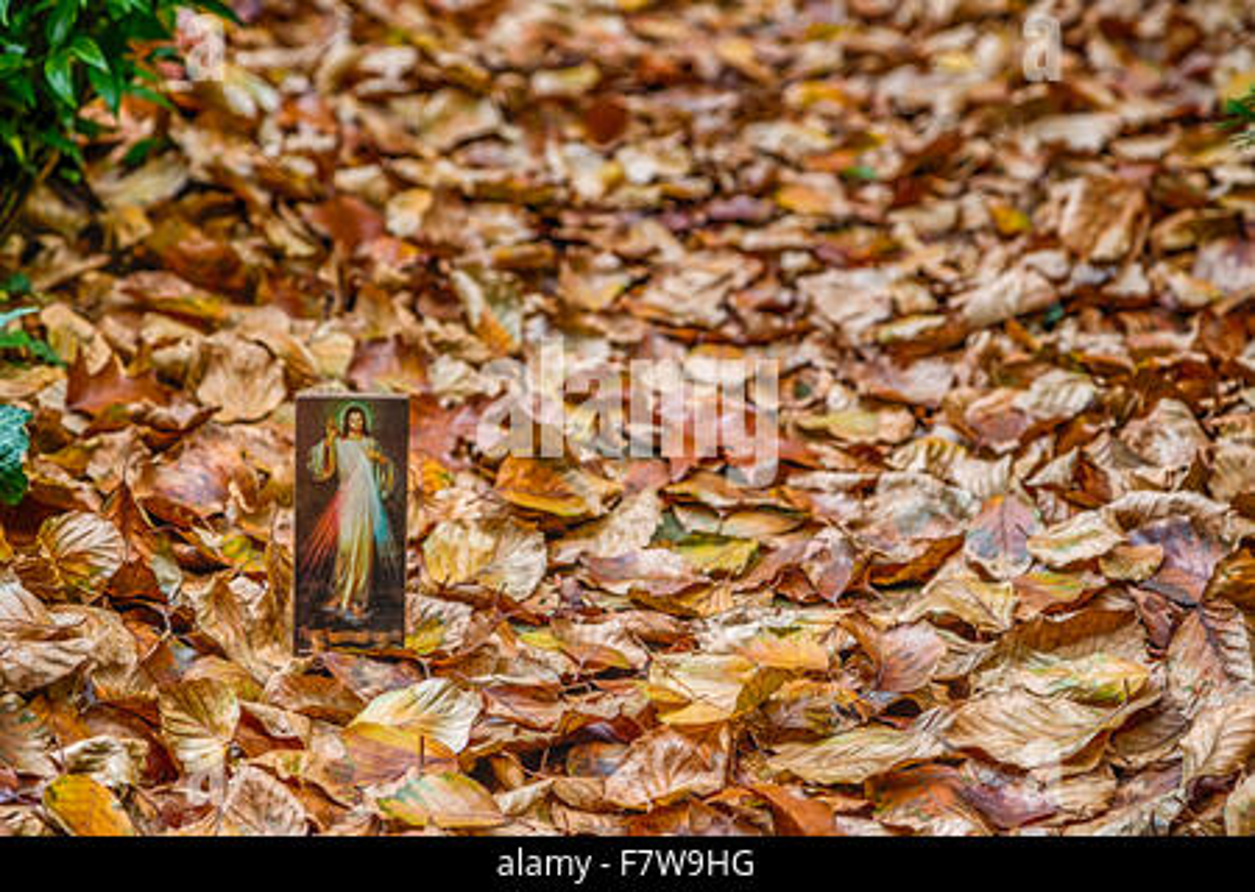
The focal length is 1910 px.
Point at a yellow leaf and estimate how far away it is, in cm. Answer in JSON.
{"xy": [428, 712], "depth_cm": 103.0}
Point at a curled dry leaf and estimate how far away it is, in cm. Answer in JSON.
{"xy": [1033, 726], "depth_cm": 102.0}
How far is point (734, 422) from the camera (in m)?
1.35
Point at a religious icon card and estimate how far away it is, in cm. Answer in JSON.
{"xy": [350, 519], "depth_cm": 106.2}
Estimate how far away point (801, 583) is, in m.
1.18
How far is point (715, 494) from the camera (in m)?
1.27
